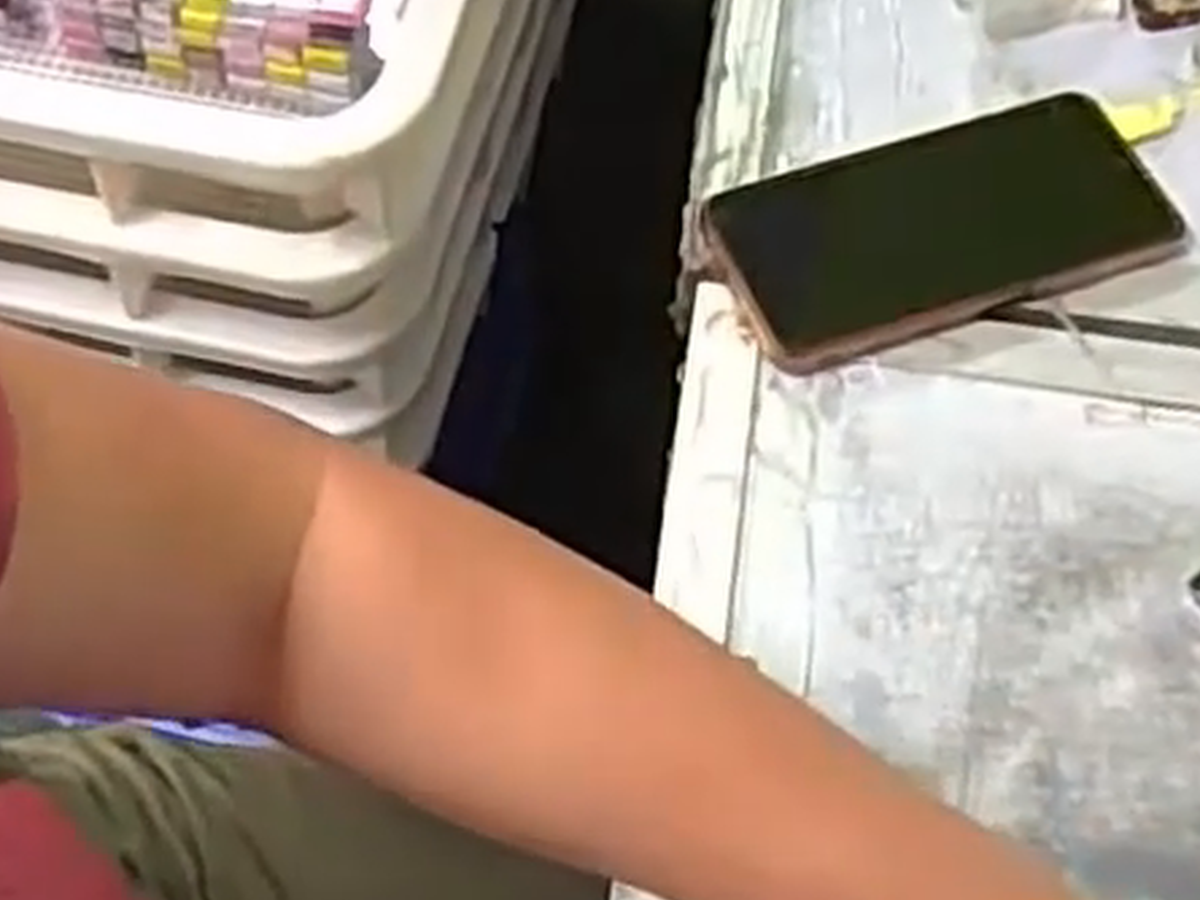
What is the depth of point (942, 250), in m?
0.589
